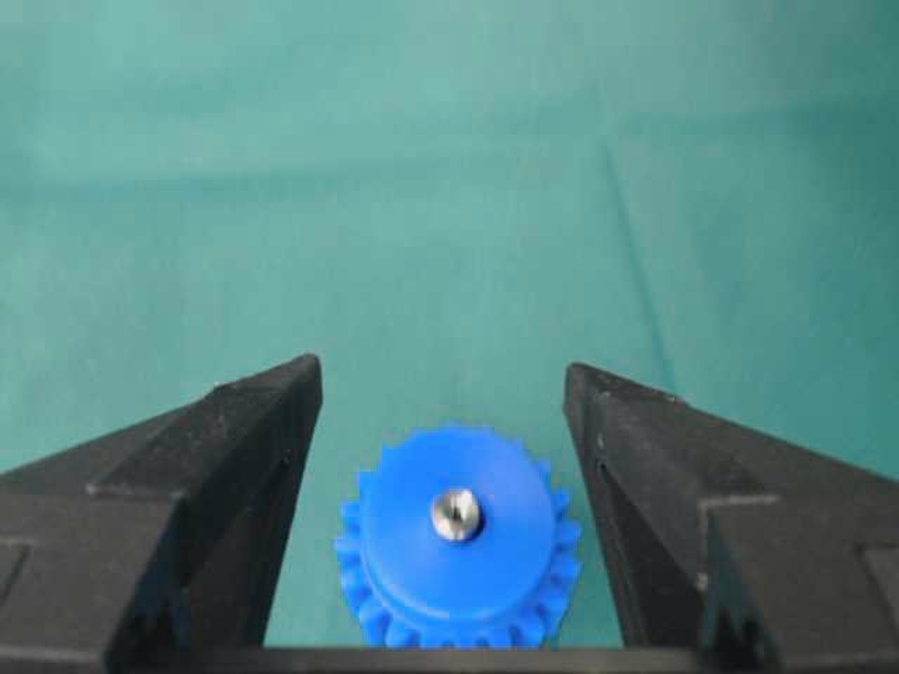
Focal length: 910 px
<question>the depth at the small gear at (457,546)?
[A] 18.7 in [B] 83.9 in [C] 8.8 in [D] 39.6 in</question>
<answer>[C]</answer>
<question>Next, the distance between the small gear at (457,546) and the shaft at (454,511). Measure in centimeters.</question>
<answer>0.9 cm</answer>
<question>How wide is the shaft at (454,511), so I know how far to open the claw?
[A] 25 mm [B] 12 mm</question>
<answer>[B]</answer>
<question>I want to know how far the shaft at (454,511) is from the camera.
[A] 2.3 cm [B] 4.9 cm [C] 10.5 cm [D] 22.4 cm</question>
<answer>[D]</answer>
